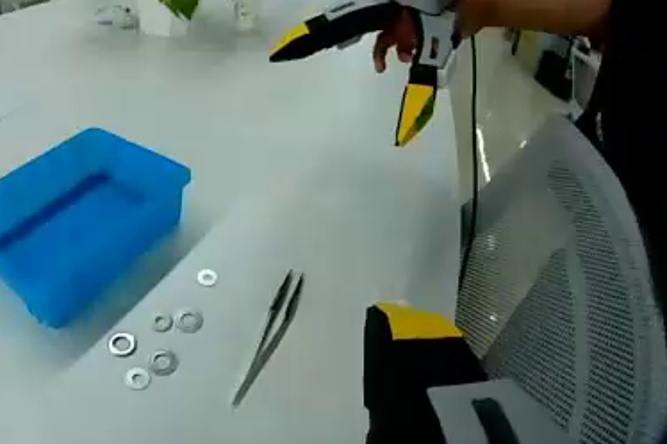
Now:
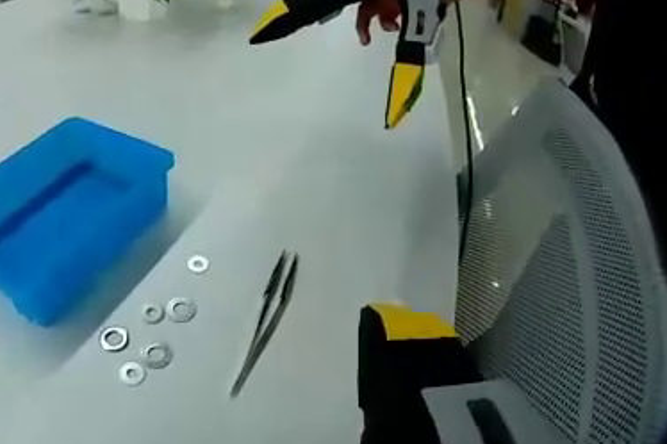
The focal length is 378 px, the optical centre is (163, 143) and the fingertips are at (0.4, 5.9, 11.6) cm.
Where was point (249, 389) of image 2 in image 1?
[250, 399]
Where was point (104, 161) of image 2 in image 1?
[121, 172]
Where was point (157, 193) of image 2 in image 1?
[172, 207]
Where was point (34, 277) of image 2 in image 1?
[48, 279]
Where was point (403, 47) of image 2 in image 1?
[417, 69]
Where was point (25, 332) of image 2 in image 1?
[35, 332]
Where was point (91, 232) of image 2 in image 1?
[108, 241]
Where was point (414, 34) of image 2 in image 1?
[428, 58]
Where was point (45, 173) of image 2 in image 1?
[63, 180]
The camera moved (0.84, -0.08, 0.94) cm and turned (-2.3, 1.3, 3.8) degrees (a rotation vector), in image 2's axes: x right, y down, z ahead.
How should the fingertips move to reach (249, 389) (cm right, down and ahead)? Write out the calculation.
Match in image 1: (250, 399)
Lens distortion: too large to triangulate
Estimated depth ≈ 19.1 cm
Right of the camera ≈ 5.2 cm
Down from the camera ≈ 15.0 cm
From the fingertips = (right, down, depth) − fingertips = (5.2, 15.0, 19.1) − (0.4, 5.9, 11.6) = (4.8, 9.1, 7.5) cm
Between the fingers? no
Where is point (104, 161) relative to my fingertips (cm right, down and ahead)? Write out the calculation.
Match in image 1: (121, 172)
Lens distortion: small
Corrected for the turn = (121, 172) rotated by (2.3, -1.3, -3.8) degrees = (114, 160)
Shift in x = 114 − 104 = 10 px
Pixels from centre = 114 − 163 = -49 px
Depth = (focal length × move right − pixels from centre × move ahead) ÷ shift = (378 × 0.84 − (-49) × 0.94) ÷ 10 = (317.52 − (-46.06)) ÷ 10 = 363.58 ÷ 10 = 36.4 cm
Right of the camera = (x − centre x) × depth ÷ focal length = (104 − 163) × 36.4 ÷ 378 = -5.7 cm
Down from the camera = (y − centre y) × depth ÷ focal length = (161 − 143) × 36.4 ÷ 378 = 1.7 cm
From the fingertips = (right, down, depth) − fingertips = (-5.7, 1.7, 36.4) − (0.4, 5.9, 11.6) = (-6.1, -4.2, 24.8) cm
Between the fingers? no
